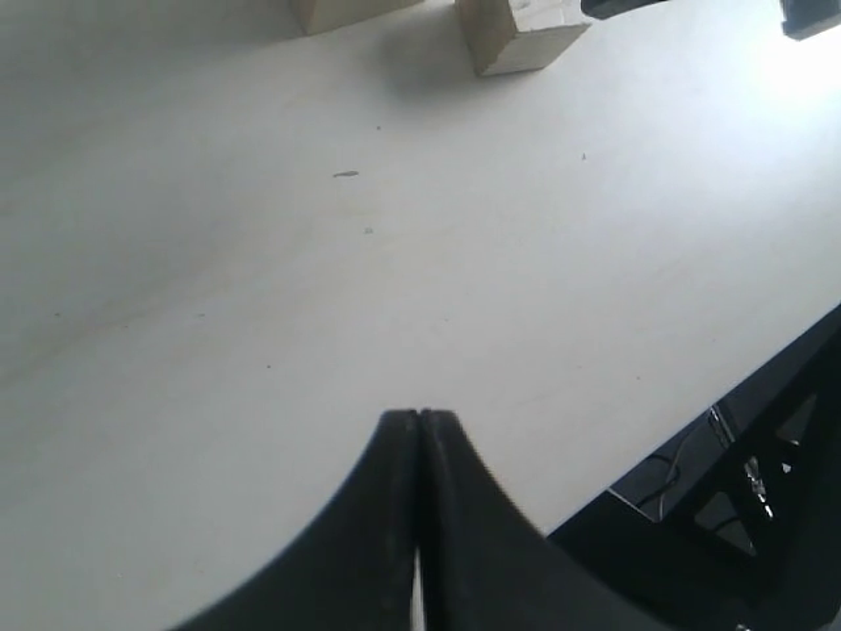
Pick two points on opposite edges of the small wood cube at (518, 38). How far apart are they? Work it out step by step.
Physical span: about 6.2 cm
Edge pixels: (465, 38), (577, 38)
Span in the image = 577 - 465 = 112 px
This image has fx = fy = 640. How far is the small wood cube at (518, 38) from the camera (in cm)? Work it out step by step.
Depth = focal length * physical span / span in the image = 640 * 6.2 / 112 = 35.4 cm
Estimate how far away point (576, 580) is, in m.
0.068
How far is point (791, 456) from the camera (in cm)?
46.8
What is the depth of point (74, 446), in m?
0.275
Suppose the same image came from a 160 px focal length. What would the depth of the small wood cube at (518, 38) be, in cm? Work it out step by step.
Depth = focal length * physical span / span in the image = 160 * 6.2 / 112 = 8.9 cm
